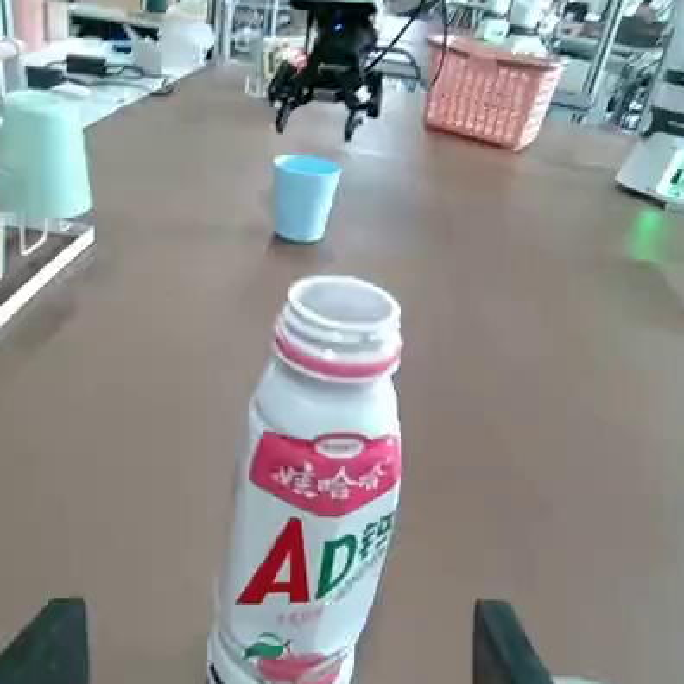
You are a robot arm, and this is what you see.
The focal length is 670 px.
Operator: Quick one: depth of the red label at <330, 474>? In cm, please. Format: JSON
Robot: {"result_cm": 21.3}
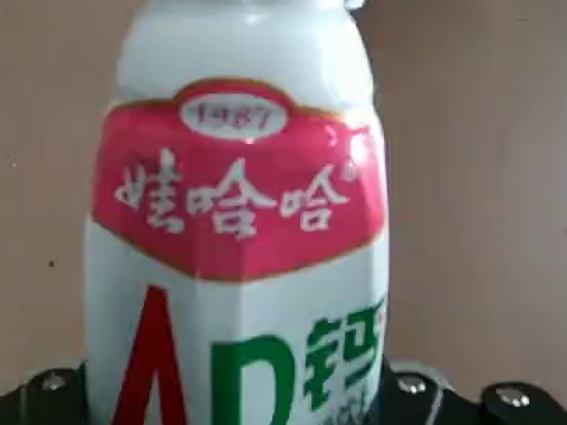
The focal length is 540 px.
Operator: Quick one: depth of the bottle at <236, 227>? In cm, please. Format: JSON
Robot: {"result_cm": 7.4}
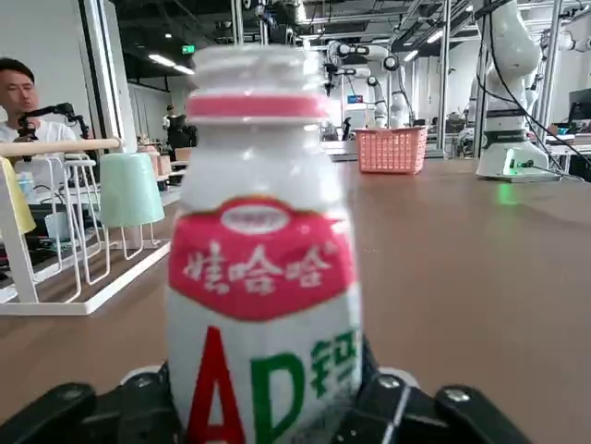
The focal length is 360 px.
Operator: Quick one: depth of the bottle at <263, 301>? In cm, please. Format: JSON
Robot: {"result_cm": 7.9}
